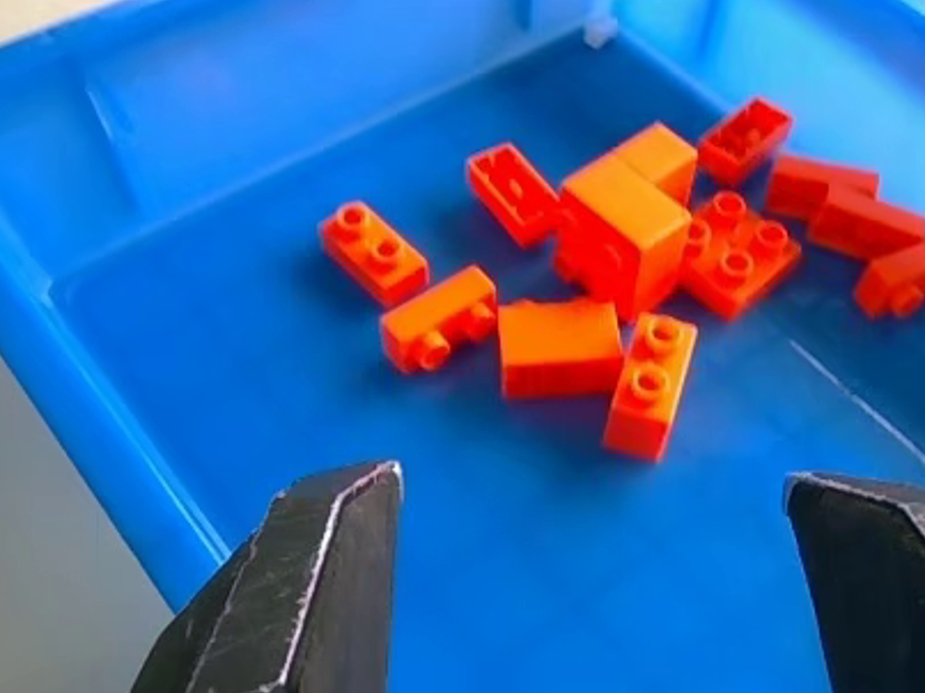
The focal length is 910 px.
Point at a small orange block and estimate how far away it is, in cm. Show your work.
Location: (356, 237)
Edges: (352, 276), (396, 232)
Span in pixels = √((396 − 352)² + (276 − 232)²) = 62 px
Physical span ≈ 1.7 cm
Depth = focal length × physical span ÷ span in pixels = 910 × 1.7 ÷ 62 = 25.0 cm
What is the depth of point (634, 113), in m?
0.293
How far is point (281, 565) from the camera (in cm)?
7.3
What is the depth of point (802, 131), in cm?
27.8
